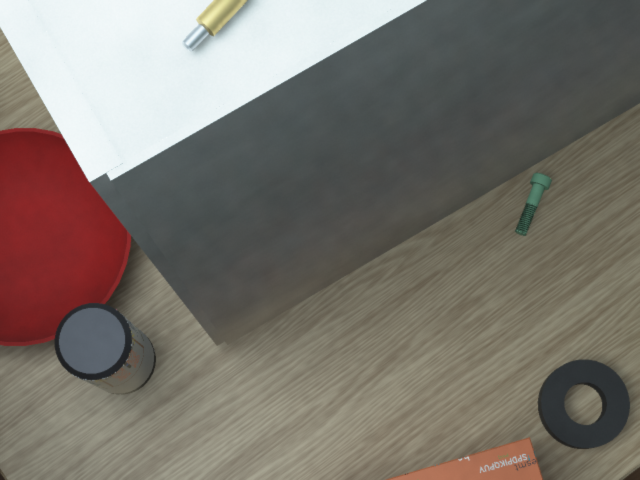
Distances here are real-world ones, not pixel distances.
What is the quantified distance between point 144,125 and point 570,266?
0.614 m

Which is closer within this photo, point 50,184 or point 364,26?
point 364,26

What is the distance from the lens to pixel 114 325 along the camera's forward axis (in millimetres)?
950

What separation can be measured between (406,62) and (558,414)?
0.503 meters

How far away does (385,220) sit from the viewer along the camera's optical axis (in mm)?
957

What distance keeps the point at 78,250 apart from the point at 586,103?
1.334 feet

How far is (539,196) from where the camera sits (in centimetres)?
108.7

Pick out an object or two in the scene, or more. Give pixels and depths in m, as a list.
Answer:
- bolt (532, 201): 1.086 m

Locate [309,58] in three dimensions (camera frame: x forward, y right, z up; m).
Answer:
(0.541, -0.004, 0.070)

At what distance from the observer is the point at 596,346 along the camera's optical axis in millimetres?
1076

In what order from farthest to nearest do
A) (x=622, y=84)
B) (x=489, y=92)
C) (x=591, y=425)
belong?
(x=591, y=425) > (x=622, y=84) > (x=489, y=92)

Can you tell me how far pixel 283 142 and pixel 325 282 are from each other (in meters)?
0.449

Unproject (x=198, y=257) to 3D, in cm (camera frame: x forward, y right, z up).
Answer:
(74.1, -6.4, -0.9)

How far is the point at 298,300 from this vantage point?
107.2 centimetres

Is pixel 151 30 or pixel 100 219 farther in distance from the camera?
pixel 100 219

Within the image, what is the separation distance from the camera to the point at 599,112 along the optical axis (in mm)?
1042

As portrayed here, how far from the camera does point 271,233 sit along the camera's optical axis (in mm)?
788

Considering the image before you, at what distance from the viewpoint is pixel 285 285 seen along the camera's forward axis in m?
0.975
